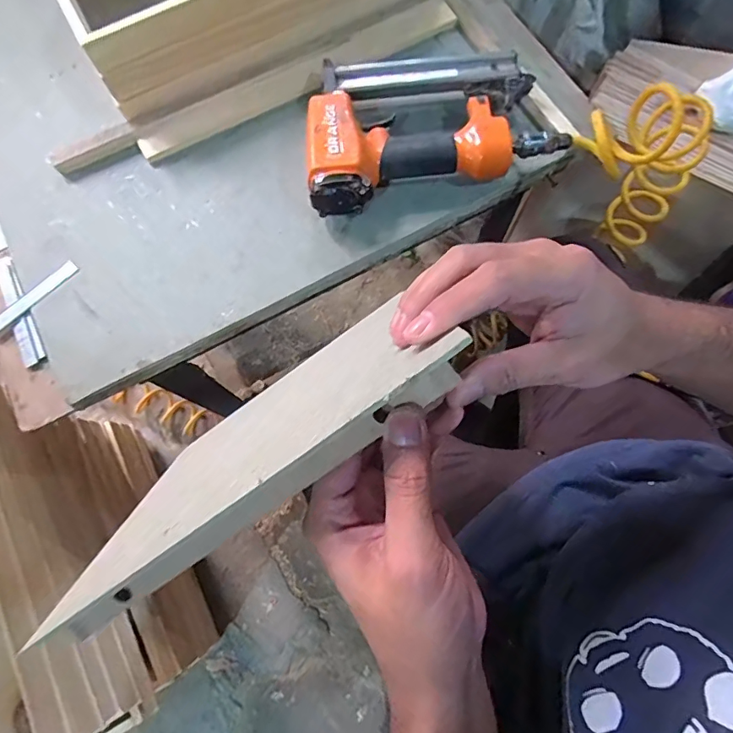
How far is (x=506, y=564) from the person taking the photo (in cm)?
39.7

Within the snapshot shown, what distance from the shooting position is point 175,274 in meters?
0.47

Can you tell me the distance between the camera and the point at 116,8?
577 mm

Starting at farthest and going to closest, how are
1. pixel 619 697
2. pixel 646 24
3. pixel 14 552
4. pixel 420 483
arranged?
pixel 646 24 > pixel 14 552 > pixel 619 697 > pixel 420 483

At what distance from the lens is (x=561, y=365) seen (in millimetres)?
216

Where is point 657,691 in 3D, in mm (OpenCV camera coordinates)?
(144, 161, 233)

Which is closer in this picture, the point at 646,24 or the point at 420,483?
the point at 420,483

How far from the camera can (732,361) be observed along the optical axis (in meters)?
0.25

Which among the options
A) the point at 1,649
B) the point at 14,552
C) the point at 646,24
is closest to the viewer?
the point at 1,649

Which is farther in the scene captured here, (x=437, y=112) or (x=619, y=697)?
(x=437, y=112)

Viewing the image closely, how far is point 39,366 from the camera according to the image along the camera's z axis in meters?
0.45

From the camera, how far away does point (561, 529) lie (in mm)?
406

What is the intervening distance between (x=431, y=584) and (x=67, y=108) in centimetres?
62.9

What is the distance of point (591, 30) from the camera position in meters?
0.64

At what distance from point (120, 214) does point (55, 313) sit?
0.12m

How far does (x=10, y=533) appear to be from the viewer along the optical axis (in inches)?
17.76

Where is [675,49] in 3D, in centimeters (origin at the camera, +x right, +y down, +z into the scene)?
(40.0, -41.1, 61.0)

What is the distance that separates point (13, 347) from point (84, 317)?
7.7 cm

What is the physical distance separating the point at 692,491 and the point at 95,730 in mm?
550

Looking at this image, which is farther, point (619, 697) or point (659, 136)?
point (659, 136)

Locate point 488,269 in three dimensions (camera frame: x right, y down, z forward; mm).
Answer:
(50, -40, 193)

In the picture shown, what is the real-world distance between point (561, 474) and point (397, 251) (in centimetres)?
26.9

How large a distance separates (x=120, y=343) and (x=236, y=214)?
0.17 m
